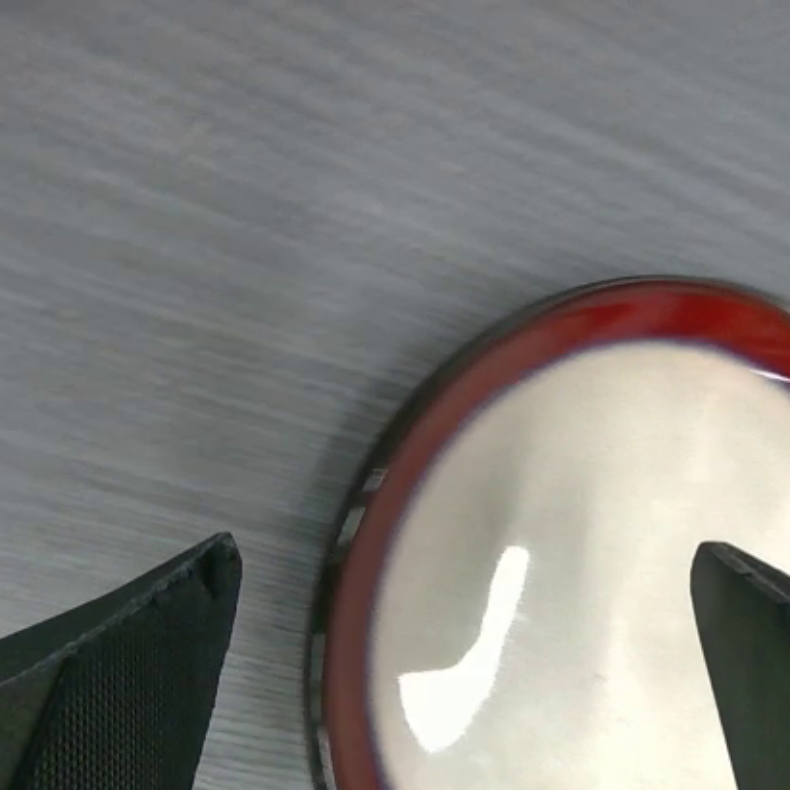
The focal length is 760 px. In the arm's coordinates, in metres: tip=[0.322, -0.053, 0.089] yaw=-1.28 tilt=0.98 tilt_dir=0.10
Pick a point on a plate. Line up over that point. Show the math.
Plate: pixel (644, 637)
Going straight down, the gripper lands at: (418, 549)
Error right in the picture: about 0.075 m
Error up in the picture: about -0.029 m
Picture right, in the arm's axes = (cos(yaw), sin(yaw)) = (cos(-1.28), sin(-1.28)) = (0.287, -0.958)
Picture up, in the arm's axes = (-sin(yaw), cos(yaw)) = (0.958, 0.287)
Move = error right * picture right + error up * picture up = 0.075 * (0.287, -0.958) + (-0.029) * (0.958, 0.287) = (-0.006, -0.080) m
Target = tip + move = (0.322, -0.053) + (-0.006, -0.080) = (0.316, -0.133) m
Distance to move = sqrt((-0.006)^2 + (-0.080)^2) = 0.080 m
Lined up to begin with (within 0.02 m)? 0.080 >= 0.02, so no
